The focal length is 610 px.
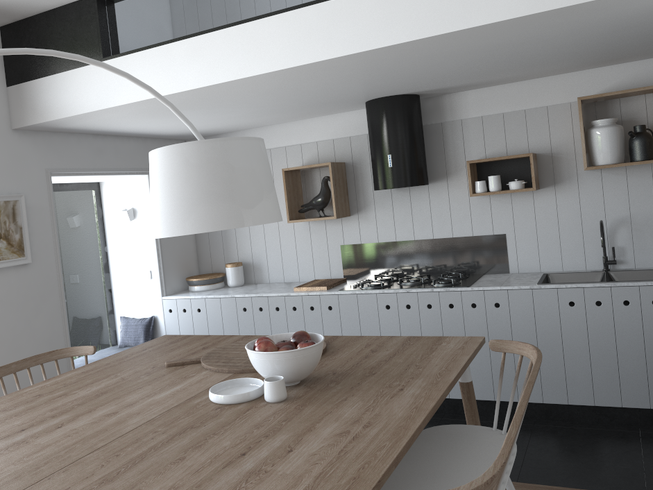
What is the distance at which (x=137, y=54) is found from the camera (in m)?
3.52

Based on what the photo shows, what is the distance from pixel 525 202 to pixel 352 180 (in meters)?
1.38

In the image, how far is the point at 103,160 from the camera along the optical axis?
4.79 metres

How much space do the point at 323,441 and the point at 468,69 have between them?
2693mm

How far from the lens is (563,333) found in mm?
4010

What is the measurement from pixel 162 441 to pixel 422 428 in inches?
32.0

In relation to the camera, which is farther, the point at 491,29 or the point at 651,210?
the point at 651,210

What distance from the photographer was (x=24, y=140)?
4.12 m

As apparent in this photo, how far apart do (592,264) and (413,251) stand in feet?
4.26

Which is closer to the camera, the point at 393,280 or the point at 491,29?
the point at 491,29

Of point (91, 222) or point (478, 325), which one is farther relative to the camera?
point (91, 222)

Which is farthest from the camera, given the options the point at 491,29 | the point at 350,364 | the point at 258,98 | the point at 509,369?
the point at 509,369

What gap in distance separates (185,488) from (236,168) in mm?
929

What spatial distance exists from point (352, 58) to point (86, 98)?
175cm

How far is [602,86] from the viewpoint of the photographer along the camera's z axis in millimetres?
4266

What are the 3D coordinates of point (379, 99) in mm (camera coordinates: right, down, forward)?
(385, -1071, 4487)

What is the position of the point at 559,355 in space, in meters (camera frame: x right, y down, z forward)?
(1.49, 0.70, 4.03)

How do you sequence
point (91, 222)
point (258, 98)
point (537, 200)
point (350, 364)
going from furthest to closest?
point (91, 222) > point (537, 200) > point (258, 98) > point (350, 364)

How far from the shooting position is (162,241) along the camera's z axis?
5.38 meters

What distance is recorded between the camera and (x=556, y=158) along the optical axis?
4431mm

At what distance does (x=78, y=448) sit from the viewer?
196cm

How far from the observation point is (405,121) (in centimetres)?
447

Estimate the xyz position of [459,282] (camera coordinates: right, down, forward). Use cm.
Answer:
(94, 26, 440)
